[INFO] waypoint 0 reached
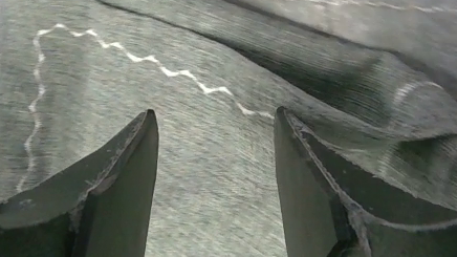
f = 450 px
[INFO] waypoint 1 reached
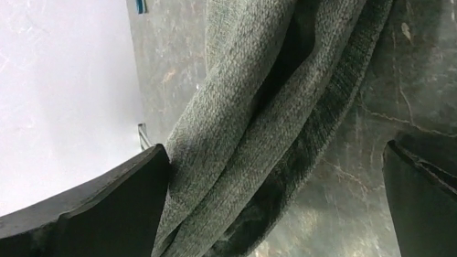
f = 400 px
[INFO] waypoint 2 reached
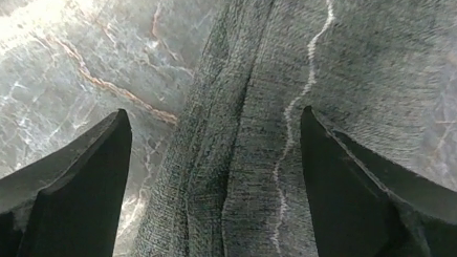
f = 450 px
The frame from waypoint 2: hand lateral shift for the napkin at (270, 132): 2.1 centimeters to the right.
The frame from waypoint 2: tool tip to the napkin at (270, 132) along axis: 0.7 centimeters.
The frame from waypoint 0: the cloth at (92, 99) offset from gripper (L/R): 6.6 centimeters to the left.
